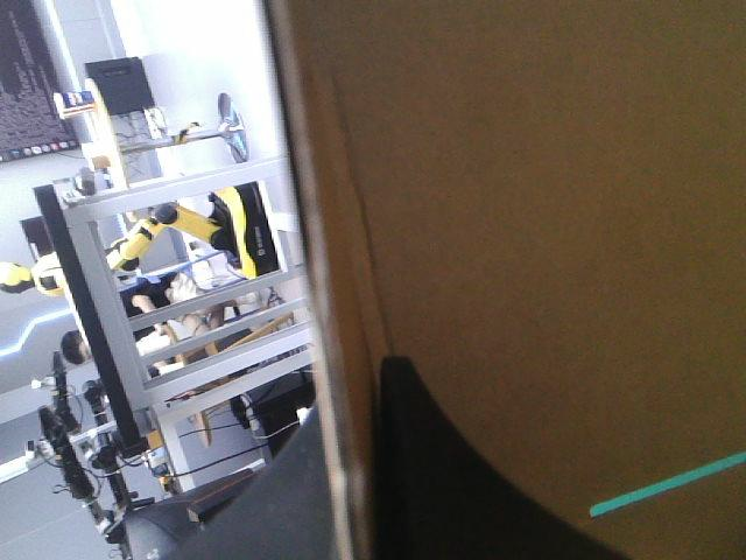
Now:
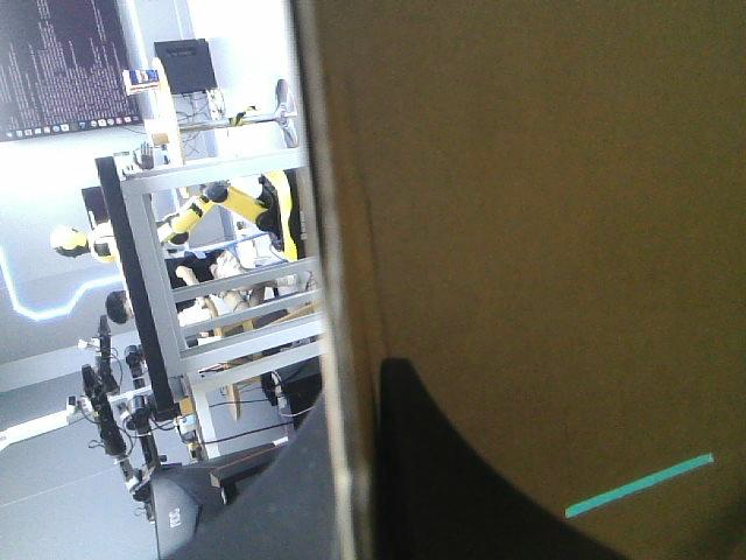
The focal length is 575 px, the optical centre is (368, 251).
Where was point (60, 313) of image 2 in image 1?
[8, 352]
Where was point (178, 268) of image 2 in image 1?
[134, 297]
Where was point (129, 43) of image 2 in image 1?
[58, 66]
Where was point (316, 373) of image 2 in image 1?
[288, 390]
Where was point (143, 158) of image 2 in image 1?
[85, 183]
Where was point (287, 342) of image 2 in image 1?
[254, 363]
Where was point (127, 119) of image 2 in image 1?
[63, 145]
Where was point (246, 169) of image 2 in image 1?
[195, 188]
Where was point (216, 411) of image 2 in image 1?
[186, 441]
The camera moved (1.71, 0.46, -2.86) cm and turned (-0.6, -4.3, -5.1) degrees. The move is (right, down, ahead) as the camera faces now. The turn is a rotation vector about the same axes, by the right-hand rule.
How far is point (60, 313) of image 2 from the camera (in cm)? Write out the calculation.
Same point in image 1: (8, 352)
Lens distortion: small
Corrected for the turn = (8, 352) rotated by (0.6, 4.3, 5.1) degrees = (59, 313)
Parallax in x = 59 - 60 = -1 px, too small to triangulate
Estimated depth: about 427.9 cm
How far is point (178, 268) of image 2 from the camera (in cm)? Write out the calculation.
Same point in image 1: (134, 297)
Lens distortion: small
Corrected for the turn = (134, 297) rotated by (0.6, 4.3, 5.1) degrees = (180, 271)
Parallax in y = 271 - 268 = 3 px, too small to triangulate
Estimated depth: about 355.2 cm
